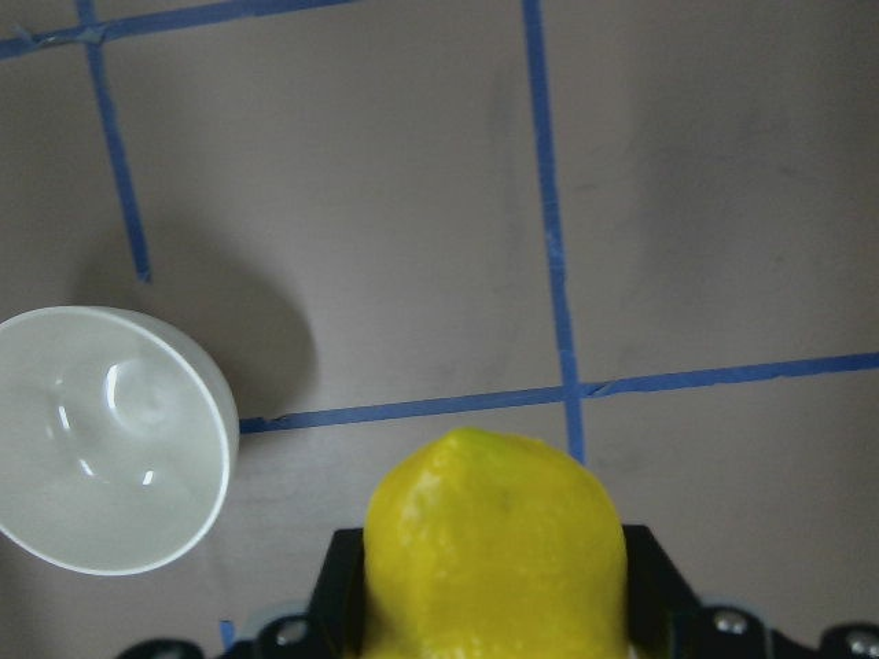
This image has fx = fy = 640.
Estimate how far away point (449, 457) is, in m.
0.13
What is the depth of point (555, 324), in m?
0.38
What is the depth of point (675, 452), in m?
0.39
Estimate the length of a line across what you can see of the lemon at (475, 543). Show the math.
True size: about 5.4 cm
Endpoints: (364, 543), (624, 543)
Apparent size = 624 - 364 = 260 px
